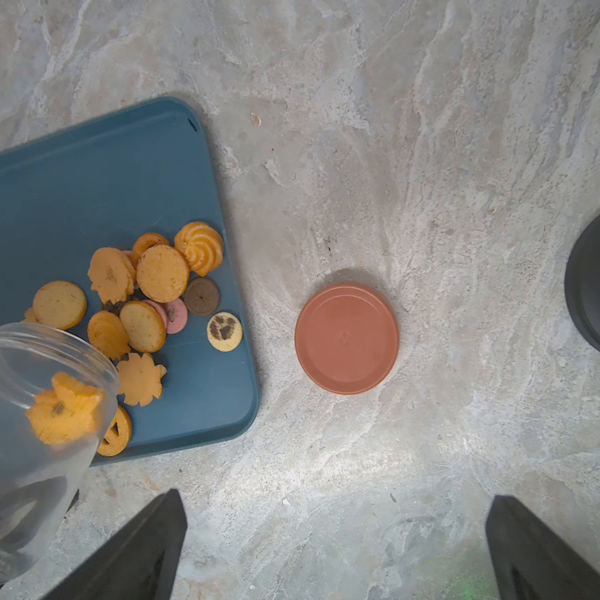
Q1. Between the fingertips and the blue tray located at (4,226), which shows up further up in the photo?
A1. The blue tray located at (4,226)

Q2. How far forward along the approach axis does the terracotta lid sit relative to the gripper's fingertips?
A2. Around 169 mm

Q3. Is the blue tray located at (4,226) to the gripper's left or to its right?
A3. Left

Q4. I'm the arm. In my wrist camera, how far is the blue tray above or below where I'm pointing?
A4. Up: 20 mm

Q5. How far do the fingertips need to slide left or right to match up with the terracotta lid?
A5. Right: 8 mm

